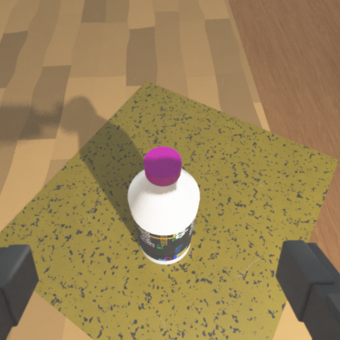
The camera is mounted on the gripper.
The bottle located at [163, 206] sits 237mm from the camera.
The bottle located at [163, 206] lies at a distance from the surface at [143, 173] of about 36mm.
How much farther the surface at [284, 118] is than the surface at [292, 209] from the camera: 968mm.
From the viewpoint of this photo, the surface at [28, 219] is 382mm away.
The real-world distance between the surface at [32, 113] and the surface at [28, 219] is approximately 209mm.
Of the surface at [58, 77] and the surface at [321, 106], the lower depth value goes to the surface at [58, 77].
